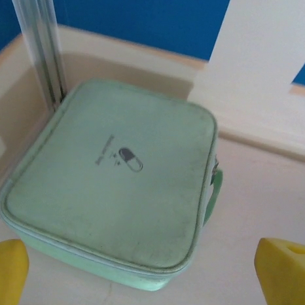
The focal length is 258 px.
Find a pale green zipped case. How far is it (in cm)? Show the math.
Position in the image: (117, 177)
Edges: (33, 145), (209, 215)
Size in the image = √((209 − 33)² + (215 − 145)²) = 189 px
Real size ≈ 24.3 cm
Distance from the camera = focal length × real size / size in the image = 258 × 24.3 / 189 = 33.2 cm
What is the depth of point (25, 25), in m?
0.388
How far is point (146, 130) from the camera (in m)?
0.354
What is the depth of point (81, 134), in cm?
34.0
